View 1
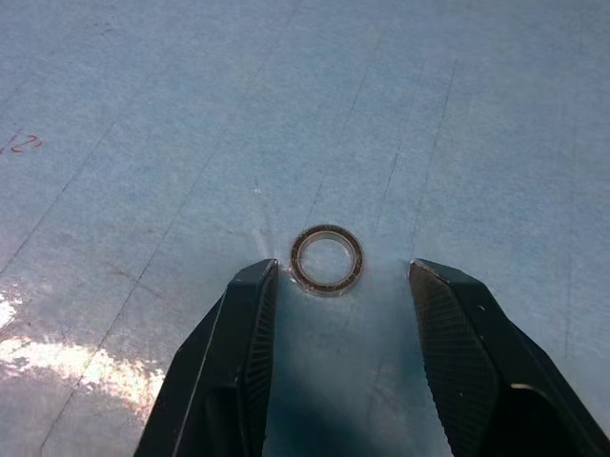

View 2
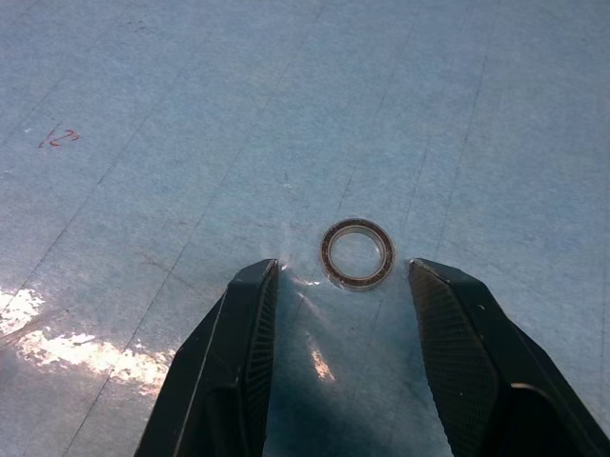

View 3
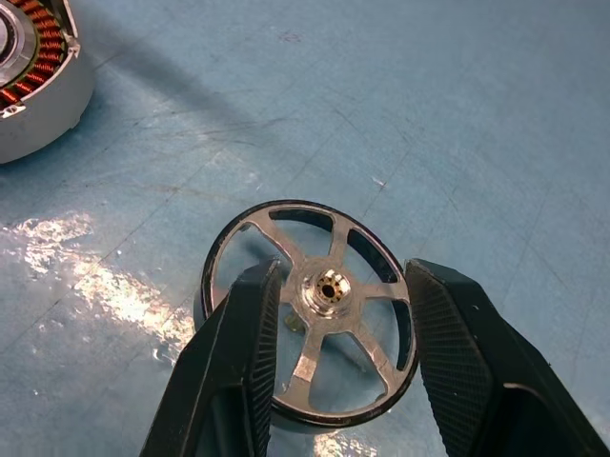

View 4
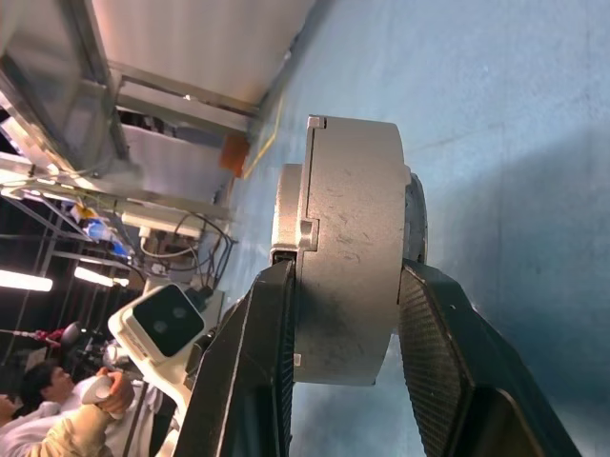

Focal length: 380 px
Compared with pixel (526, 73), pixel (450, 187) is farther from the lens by 3.0 centimeters.
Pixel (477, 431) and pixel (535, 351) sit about 7.6 centimeters from each other.
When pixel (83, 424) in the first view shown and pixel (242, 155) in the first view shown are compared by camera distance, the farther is pixel (242, 155) in the first view shown.
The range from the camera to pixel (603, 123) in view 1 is 14.5 centimeters.
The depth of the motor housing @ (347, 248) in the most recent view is 8.9 centimeters.
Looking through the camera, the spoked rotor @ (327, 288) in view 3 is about 13.4 centimeters away.
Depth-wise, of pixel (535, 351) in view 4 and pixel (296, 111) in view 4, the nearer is pixel (535, 351) in view 4.
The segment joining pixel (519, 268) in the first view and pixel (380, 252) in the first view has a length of 4.3 centimeters.
